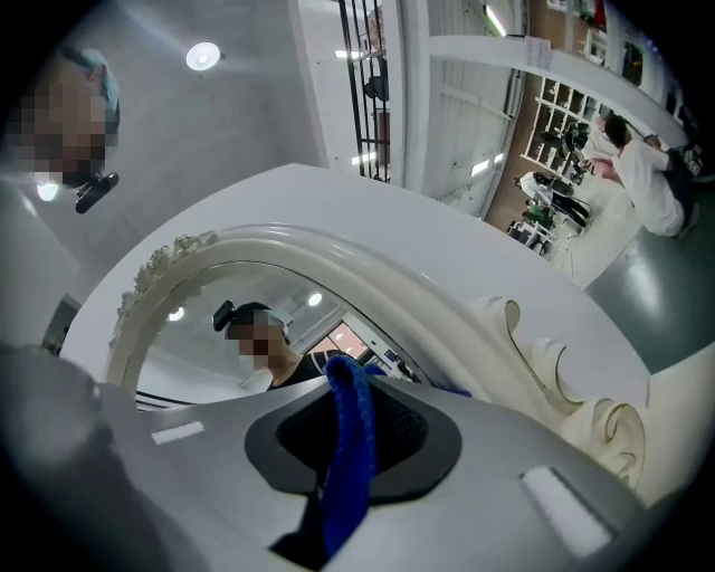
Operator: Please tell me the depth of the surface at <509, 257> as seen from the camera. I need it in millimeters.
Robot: about 188 mm
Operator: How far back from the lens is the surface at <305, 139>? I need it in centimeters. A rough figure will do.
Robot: about 294 cm
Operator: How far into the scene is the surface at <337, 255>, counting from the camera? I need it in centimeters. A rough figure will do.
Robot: about 16 cm
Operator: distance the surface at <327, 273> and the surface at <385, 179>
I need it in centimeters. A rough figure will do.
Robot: about 322 cm
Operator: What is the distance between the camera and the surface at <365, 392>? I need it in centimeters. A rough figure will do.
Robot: about 8 cm
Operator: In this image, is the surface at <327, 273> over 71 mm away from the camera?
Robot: yes
